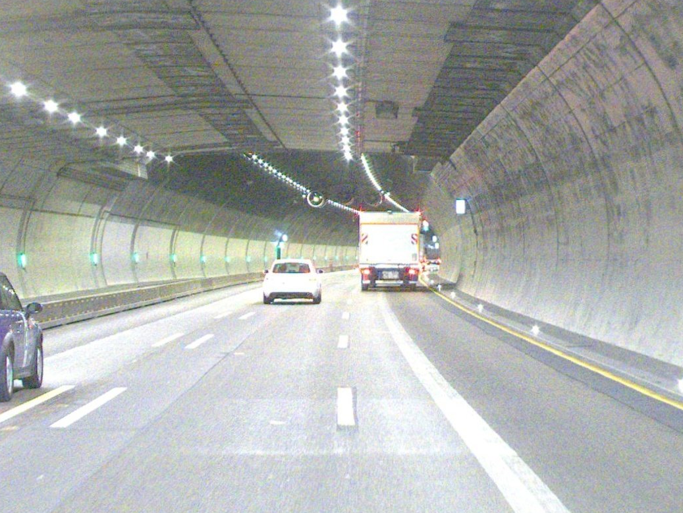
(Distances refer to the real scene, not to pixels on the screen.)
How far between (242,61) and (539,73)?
6.21m

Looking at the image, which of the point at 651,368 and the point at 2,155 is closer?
the point at 651,368

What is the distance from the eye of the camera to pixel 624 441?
18.4 metres

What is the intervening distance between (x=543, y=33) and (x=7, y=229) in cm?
3650

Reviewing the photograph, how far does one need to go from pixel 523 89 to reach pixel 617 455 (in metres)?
30.4

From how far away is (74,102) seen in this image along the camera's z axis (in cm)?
5069

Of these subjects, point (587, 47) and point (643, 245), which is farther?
point (643, 245)

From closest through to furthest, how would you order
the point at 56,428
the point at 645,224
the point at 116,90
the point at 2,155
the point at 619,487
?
the point at 619,487 → the point at 56,428 → the point at 645,224 → the point at 116,90 → the point at 2,155

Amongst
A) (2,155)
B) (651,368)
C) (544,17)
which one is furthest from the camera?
(2,155)

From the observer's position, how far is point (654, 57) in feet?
101

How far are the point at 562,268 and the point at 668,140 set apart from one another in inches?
801

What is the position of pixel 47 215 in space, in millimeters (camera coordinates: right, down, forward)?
(-10050, -1384, 77443)

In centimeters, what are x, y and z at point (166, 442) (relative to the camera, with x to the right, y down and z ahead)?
(-142, 149, 1826)

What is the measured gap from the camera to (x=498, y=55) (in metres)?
40.0

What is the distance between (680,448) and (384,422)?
367cm

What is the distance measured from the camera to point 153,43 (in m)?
40.6

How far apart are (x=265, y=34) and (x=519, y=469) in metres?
23.7

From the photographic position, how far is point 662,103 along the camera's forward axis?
32236 mm

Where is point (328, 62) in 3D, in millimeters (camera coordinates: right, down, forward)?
(-245, -3758, 44227)

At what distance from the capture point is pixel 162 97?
54070 mm

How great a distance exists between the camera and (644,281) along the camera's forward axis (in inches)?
1471

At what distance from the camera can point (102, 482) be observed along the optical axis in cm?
1504

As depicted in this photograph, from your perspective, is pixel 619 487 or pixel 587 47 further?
pixel 587 47
